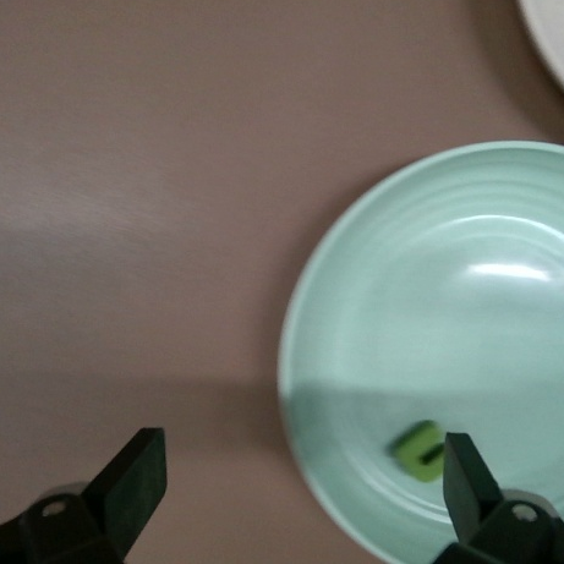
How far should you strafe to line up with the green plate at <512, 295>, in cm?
Right: 9.4 cm
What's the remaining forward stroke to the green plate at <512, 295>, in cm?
6.5 cm
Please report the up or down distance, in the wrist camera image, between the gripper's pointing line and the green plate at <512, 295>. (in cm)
Up: 4.7 cm
